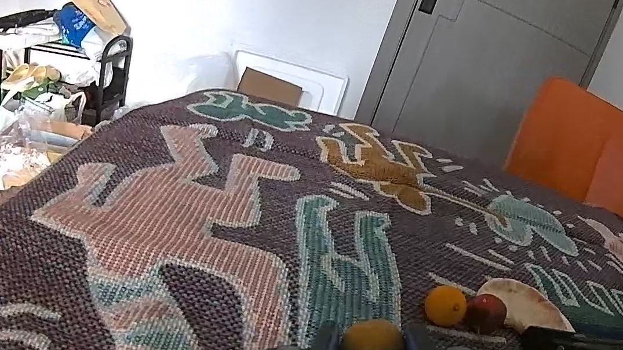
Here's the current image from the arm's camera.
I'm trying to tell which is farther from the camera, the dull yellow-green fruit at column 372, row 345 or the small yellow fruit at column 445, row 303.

The small yellow fruit.

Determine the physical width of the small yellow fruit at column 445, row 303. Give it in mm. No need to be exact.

25 mm.

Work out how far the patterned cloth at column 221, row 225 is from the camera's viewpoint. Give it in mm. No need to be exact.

256 mm.

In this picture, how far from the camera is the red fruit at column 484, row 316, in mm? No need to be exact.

247 mm.

